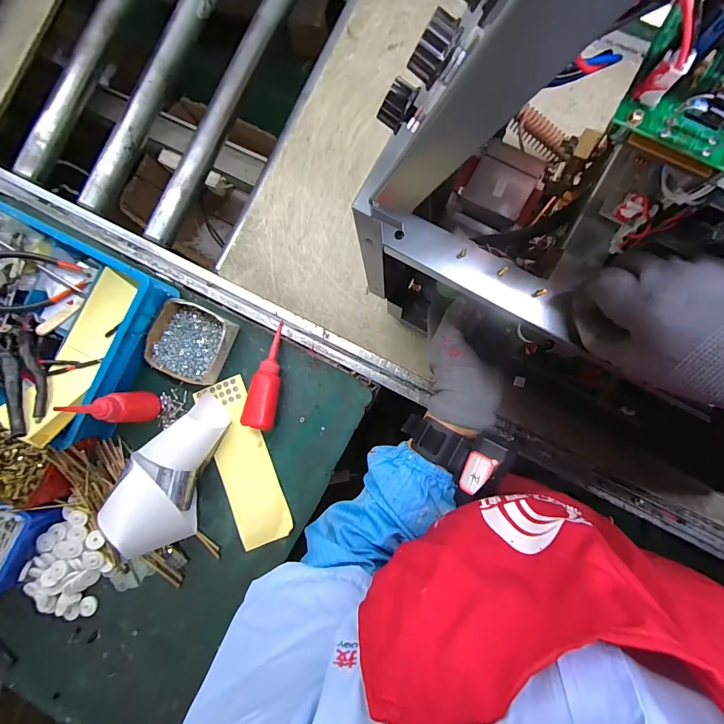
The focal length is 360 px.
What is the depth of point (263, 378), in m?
0.542
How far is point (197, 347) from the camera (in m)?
0.550
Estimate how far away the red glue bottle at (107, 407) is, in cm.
52.6
